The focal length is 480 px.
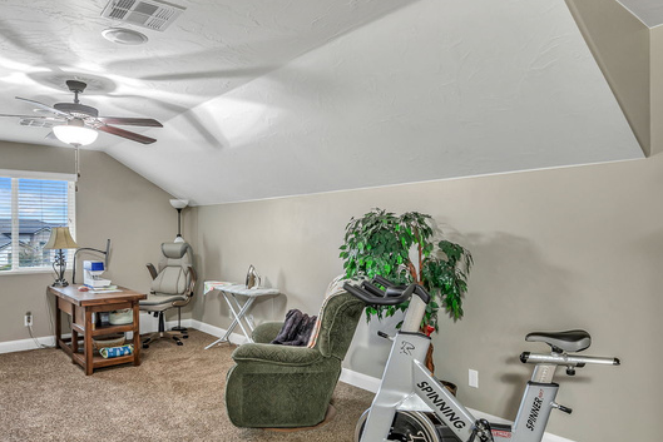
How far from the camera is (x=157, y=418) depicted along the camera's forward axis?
3429mm

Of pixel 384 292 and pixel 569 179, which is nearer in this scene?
pixel 384 292

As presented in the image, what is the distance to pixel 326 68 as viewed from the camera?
294 cm

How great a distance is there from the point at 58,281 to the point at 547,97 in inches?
214

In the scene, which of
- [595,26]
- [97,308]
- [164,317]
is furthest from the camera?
[164,317]

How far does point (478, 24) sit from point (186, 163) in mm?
3858

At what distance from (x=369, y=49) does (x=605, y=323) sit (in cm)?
198

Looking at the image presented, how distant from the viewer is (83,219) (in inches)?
231

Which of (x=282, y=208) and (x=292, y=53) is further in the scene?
(x=282, y=208)

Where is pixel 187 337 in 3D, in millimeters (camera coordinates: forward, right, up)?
(5955, -1771, -1445)

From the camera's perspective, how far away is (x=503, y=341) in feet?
10.1

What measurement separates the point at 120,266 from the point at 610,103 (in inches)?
223

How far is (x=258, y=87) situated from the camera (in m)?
3.42

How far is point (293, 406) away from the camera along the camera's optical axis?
3140 millimetres

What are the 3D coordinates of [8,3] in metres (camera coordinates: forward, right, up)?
(2.22, -1.45, 0.98)

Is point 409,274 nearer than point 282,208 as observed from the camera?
Yes

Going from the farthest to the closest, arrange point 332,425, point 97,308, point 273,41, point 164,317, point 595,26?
point 164,317 → point 97,308 → point 332,425 → point 273,41 → point 595,26

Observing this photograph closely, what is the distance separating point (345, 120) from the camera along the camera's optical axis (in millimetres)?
3372

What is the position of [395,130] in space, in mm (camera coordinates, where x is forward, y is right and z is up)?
(3232, 433, 601)

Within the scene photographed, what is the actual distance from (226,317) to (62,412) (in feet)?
7.71

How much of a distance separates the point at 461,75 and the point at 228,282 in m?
4.08

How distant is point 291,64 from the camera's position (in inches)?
119

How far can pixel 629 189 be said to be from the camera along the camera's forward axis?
8.32 ft
